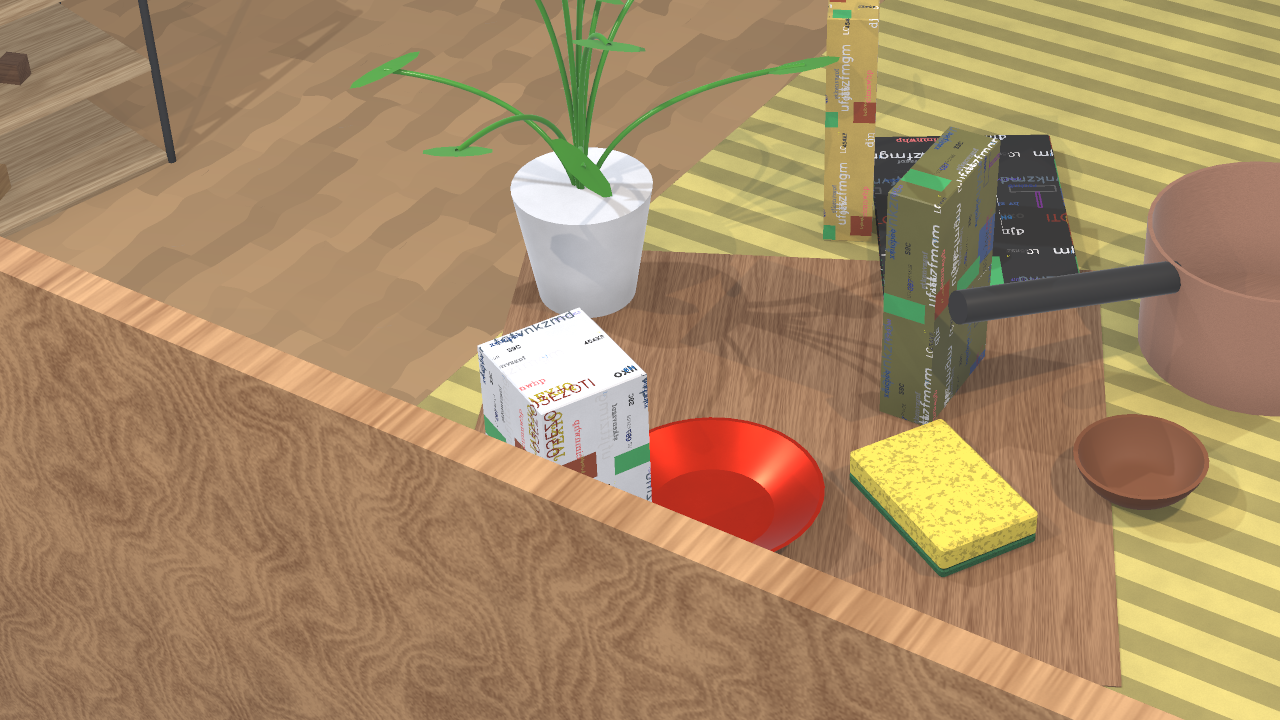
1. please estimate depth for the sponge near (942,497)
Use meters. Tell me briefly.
Approximately 1.44 m.
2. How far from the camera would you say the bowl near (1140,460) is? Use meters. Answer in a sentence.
The bowl near (1140,460) sits about 1.50 m away.
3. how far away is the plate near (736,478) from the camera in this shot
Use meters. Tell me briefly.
1.50 m.
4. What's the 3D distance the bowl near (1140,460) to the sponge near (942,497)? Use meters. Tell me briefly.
Estimated: 0.15 m.
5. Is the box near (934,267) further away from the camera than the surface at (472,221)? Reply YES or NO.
NO.
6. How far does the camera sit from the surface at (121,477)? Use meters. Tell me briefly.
About 1.07 m.
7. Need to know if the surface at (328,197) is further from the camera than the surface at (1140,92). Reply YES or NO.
YES.
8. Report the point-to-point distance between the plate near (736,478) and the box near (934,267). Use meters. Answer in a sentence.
I'd say 0.19 m.
